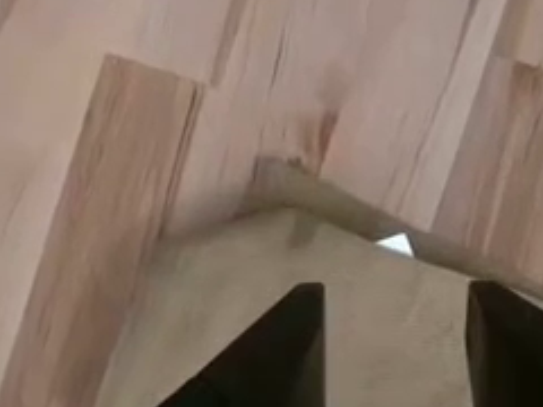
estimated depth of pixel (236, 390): 3 inches
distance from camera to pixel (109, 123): 11 inches
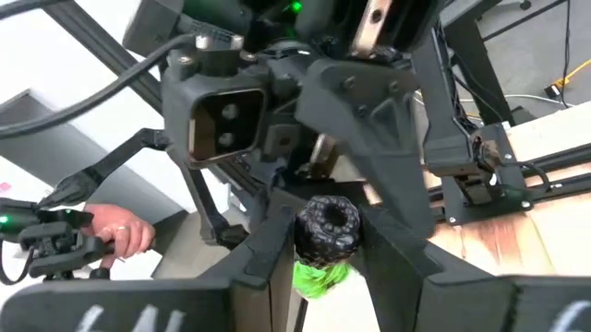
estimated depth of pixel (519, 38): 83 inches
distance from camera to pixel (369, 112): 5 inches
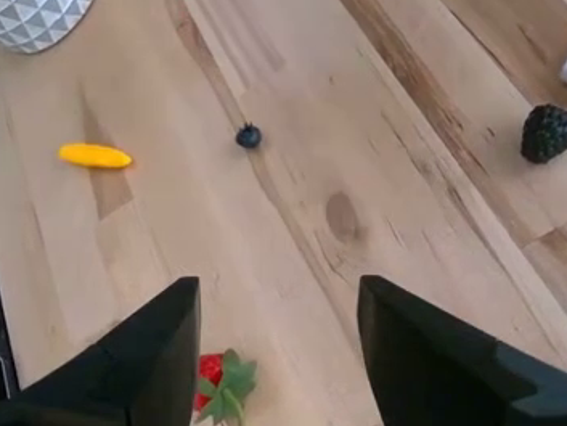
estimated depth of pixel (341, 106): 12 inches
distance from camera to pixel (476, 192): 10 inches
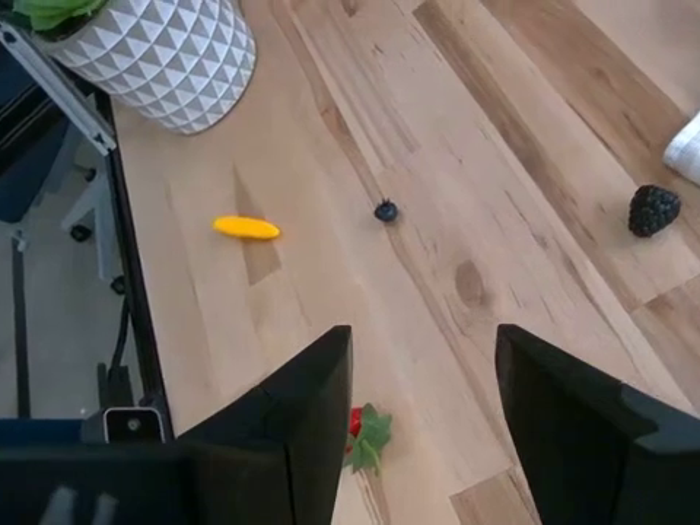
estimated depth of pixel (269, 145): 16 inches
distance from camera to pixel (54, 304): 79 inches
